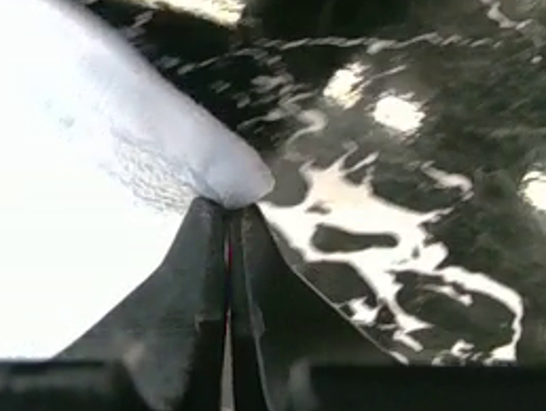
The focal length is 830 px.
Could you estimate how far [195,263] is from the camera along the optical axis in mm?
111

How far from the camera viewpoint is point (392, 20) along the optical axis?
0.402ft

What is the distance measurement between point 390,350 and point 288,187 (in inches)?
2.41

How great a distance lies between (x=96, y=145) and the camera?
0.486ft

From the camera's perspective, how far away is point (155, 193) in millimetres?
156

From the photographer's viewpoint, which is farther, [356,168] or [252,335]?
[356,168]

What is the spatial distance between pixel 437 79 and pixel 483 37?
0.036 ft

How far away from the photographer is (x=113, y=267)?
17.5 cm

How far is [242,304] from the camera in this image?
0.324 ft

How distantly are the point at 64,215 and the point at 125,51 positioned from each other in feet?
0.14

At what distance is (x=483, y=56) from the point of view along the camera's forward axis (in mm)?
126

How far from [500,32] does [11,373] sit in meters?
0.10

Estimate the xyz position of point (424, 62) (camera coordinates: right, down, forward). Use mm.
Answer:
(23, -22, 128)

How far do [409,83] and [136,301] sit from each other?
0.06 metres

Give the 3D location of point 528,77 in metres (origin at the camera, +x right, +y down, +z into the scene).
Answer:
(0.039, -0.020, 0.127)

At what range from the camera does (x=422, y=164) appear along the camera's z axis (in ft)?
0.48

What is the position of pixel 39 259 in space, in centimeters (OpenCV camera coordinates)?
(-4.9, 1.1, 17.5)

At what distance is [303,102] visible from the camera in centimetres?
13.9

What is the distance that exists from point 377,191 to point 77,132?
0.06 meters
